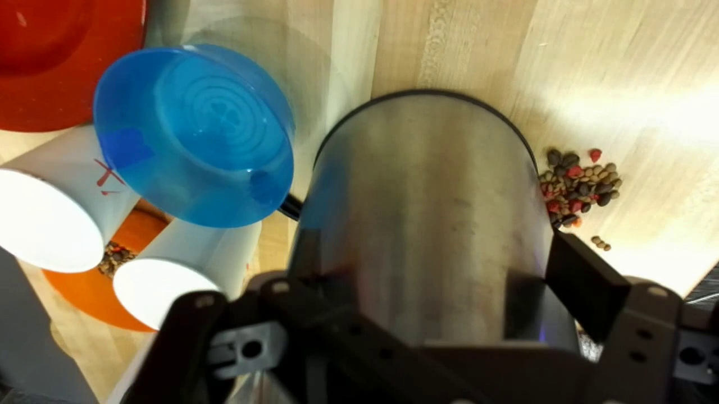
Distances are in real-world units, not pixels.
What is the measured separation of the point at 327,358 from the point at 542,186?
226 millimetres

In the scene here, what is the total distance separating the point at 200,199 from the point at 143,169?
0.133ft

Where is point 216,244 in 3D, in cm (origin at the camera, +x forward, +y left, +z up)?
(27.0, 9.4, -2.8)

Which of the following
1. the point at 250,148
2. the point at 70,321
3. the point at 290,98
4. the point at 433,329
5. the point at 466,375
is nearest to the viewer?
the point at 466,375

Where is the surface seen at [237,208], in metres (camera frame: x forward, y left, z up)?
(0.284, 0.085, -0.004)

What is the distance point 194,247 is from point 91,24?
0.143m

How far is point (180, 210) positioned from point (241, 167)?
51 millimetres

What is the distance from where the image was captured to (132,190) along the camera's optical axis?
273 millimetres

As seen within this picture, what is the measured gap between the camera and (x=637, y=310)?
105 mm

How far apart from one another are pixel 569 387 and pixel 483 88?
18.8 cm

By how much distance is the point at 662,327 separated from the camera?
0.093 meters

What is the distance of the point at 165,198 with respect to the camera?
0.279m

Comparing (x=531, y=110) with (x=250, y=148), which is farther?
(x=250, y=148)

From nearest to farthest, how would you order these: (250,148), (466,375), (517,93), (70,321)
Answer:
1. (466,375)
2. (517,93)
3. (250,148)
4. (70,321)

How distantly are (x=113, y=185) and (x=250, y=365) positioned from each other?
0.199 m

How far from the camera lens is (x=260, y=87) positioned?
0.731 feet

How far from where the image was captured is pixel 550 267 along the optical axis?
6.23 inches

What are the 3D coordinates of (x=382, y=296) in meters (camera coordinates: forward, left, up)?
(0.127, -0.007, -0.029)

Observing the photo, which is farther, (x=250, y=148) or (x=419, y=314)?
(x=250, y=148)

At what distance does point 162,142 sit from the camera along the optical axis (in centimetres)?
28.6

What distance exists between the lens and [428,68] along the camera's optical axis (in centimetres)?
23.5

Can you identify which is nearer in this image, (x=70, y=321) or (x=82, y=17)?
(x=82, y=17)

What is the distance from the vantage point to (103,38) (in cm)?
24.1
